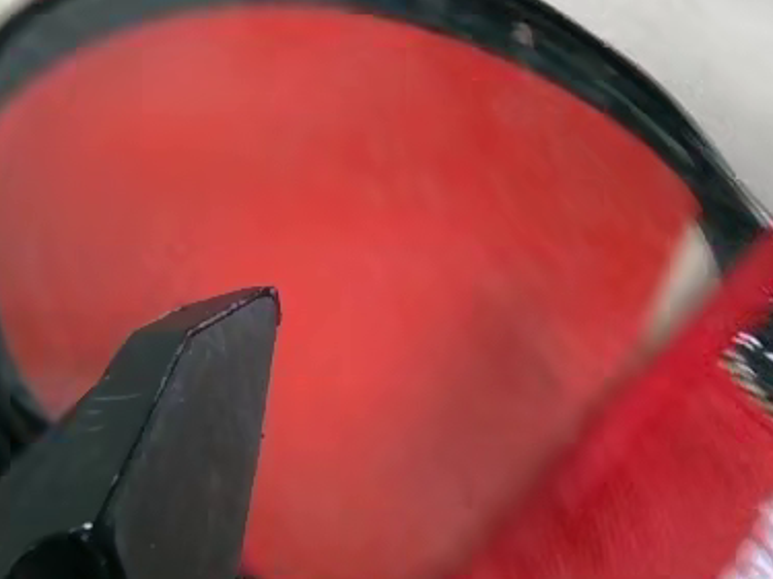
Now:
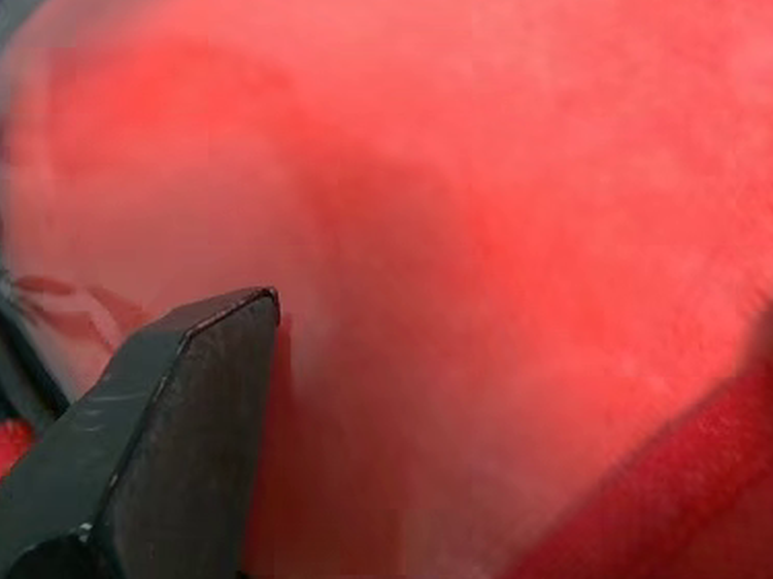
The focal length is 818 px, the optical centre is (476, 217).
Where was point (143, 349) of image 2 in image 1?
on the gripper
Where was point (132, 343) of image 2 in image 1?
on the gripper
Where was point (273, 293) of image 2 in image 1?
on the gripper
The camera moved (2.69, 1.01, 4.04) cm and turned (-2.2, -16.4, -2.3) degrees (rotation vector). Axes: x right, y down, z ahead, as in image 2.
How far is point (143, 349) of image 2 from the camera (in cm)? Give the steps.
Same point in image 1: it moves with the camera, so can't triangulate
Estimated depth ≈ 7.5 cm
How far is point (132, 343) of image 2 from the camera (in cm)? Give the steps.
Same point in image 1: it moves with the camera, so can't triangulate
Estimated depth ≈ 7.6 cm
